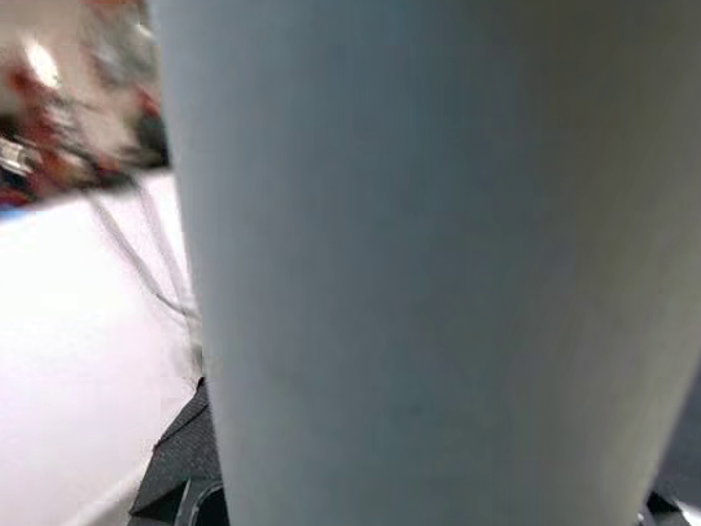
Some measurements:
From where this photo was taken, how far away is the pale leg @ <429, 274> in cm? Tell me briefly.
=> The camera is 4.2 cm from the pale leg @ <429, 274>.
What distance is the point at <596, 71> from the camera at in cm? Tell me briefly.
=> Around 3.8 cm.
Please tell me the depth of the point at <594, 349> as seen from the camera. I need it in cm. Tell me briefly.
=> Somewhere near 4.5 cm.
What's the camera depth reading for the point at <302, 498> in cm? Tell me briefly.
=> The camera is 5.4 cm from the point at <302, 498>.
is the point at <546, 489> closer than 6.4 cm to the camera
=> Yes
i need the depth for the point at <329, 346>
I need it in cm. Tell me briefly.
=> Close to 4.6 cm.
